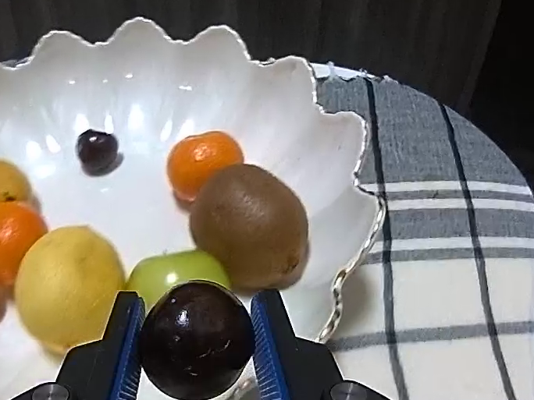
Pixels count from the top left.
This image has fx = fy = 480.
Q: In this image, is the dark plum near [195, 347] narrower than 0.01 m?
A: no
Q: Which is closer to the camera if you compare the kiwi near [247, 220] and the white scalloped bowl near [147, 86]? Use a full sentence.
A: Of the white scalloped bowl near [147, 86] and the kiwi near [247, 220], the one nearer the lens is the kiwi.
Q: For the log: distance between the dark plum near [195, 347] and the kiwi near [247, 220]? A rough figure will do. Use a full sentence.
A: The segment joining the dark plum near [195, 347] and the kiwi near [247, 220] has a length of 0.12 m.
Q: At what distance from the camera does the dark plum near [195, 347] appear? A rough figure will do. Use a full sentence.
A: The depth of the dark plum near [195, 347] is 0.10 m.
